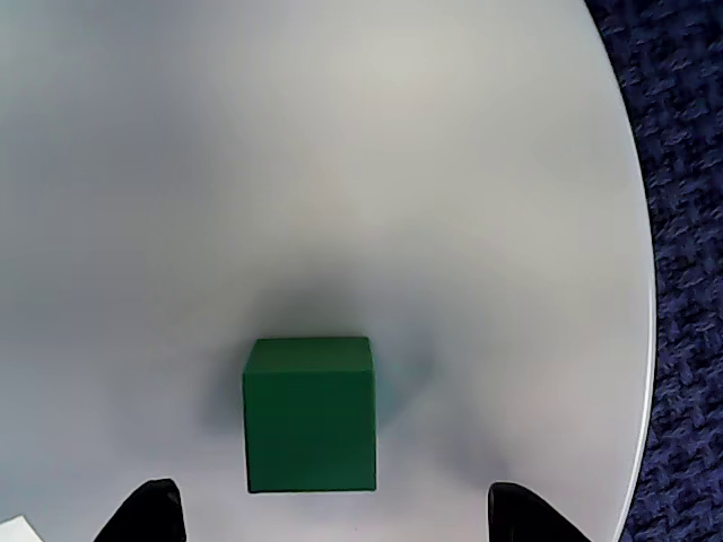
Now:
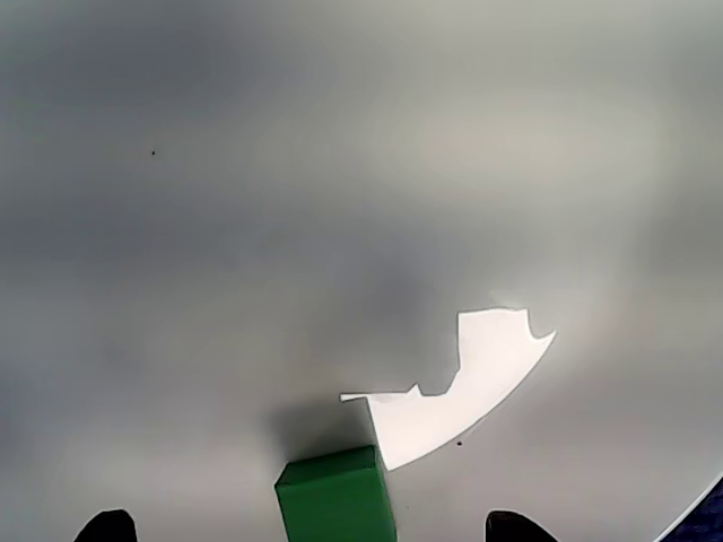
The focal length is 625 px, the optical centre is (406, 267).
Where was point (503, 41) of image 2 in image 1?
[261, 168]
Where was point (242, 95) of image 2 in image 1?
[37, 337]
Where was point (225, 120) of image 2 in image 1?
[36, 365]
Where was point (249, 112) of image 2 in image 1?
[49, 352]
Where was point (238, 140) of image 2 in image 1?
[55, 380]
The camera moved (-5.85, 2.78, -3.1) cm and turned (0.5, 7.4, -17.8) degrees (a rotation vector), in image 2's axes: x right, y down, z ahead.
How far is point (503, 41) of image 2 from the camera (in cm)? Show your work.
Same point in image 1: (261, 168)
Lens distortion: too large to triangulate
Depth: about 14.1 cm
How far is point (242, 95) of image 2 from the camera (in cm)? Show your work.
Same point in image 1: (37, 337)
Lens distortion: too large to triangulate
Depth: about 13.2 cm
